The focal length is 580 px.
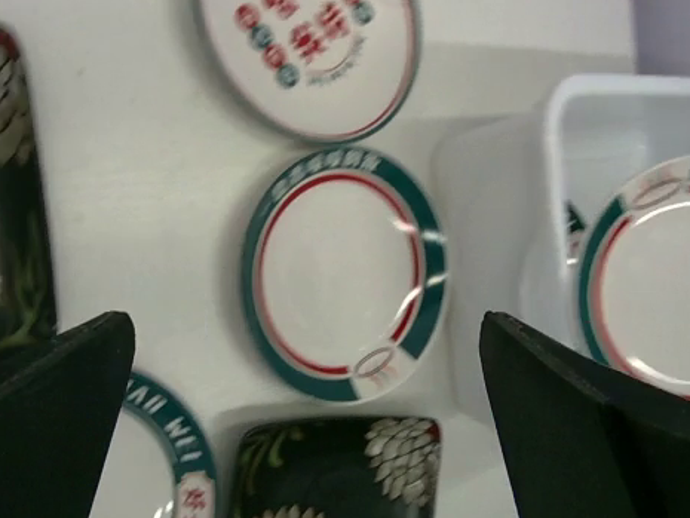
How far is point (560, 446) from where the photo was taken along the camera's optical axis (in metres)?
0.102

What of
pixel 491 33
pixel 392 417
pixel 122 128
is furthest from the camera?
pixel 491 33

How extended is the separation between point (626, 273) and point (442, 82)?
0.768 feet

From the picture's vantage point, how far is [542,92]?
2.026 ft

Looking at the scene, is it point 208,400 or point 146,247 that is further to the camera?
point 208,400

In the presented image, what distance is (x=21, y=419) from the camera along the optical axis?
0.094 meters

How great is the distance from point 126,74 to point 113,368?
28.7 cm

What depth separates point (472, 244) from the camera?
1.614ft

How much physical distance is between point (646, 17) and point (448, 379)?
55.0cm

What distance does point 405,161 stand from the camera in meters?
0.508

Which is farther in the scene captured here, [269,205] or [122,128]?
[269,205]

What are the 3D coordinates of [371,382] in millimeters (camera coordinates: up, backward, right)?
(-100, -473, 21)

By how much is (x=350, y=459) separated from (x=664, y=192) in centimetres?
30.7

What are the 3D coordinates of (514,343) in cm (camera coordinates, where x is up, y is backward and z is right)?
(-1.8, -12.6, 3.6)

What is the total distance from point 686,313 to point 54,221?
437 mm

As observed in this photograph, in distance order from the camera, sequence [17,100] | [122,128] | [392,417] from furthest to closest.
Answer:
[392,417], [122,128], [17,100]

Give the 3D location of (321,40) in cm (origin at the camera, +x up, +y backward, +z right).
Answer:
(17.1, -45.3, -1.9)

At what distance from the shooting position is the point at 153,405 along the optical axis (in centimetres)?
36.6

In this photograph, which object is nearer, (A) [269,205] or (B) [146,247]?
(B) [146,247]

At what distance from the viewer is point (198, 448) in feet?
1.248

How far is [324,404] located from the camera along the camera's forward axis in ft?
1.507

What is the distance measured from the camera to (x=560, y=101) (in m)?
0.401

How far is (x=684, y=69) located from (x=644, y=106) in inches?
9.87
